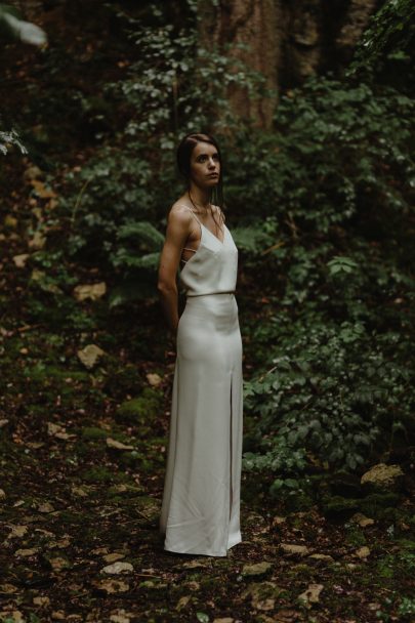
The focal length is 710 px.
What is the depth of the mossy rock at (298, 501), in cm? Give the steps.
Endpoints: (283, 502), (314, 502)
Physical span ≈ 21.7 cm
Span in pixels = 314 − 283 = 31 px
Depth = focal length × physical span / span in pixels = 710 × 21.7 / 31 = 497.0 cm
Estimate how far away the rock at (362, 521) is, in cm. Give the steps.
Endpoints: (352, 516), (372, 525)
Physical span ≈ 14.3 cm
Span in pixels = √((372 − 352)² + (525 − 516)²) = 22 px
Depth = focal length × physical span / span in pixels = 710 × 14.3 / 22 = 461.5 cm
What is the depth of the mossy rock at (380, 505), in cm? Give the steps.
Endpoints: (360, 503), (401, 500)
Physical span ≈ 27.8 cm
Span in pixels = √((401 − 360)² + (503 − 500)²) = 41 px
Depth = focal length × physical span / span in pixels = 710 × 27.8 / 41 = 481.4 cm
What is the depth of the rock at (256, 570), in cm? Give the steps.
Endpoints: (241, 572), (271, 567)
Physical span ≈ 16.7 cm
Span in pixels = √((271 − 241)² + (572 − 567)²) = 30 px
Depth = focal length × physical span / span in pixels = 710 × 16.7 / 30 = 395.2 cm
